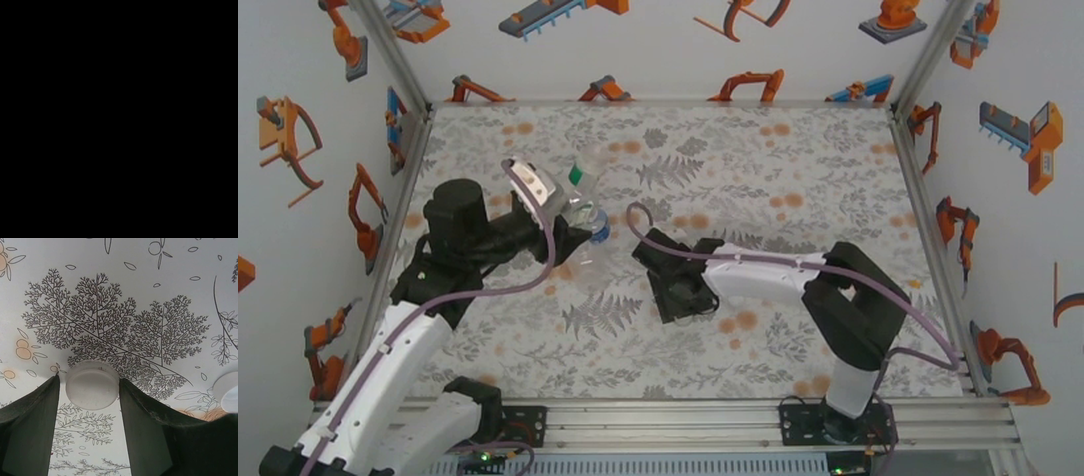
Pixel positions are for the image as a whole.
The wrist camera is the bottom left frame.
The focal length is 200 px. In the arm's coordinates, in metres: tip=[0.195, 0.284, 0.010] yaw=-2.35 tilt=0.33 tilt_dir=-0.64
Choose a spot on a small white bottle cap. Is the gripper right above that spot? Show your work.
Small white bottle cap: at (93, 385)
Spot straight below the gripper: (88, 381)
Offset right in the image: about 0.004 m
Offset up in the image: about 0.004 m
Image right, in the arm's axes = (cos(yaw), sin(yaw)) = (cos(-2.35), sin(-2.35)) = (-0.703, -0.711)
Image up, in the arm's axes = (-sin(yaw), cos(yaw)) = (0.711, -0.703)
Move = offset right * image right + offset up * image up = 0.004 * (-0.703, -0.711) + 0.004 * (0.711, -0.703) = (0.000, -0.006) m
New position = tip + move = (0.195, 0.284) + (0.000, -0.006) = (0.195, 0.278) m
Length of the move = sqrt(0.000^2 + (-0.006)^2) = 0.006 m
Lined up (within 0.02 m)? 0.006 < 0.02, so yes
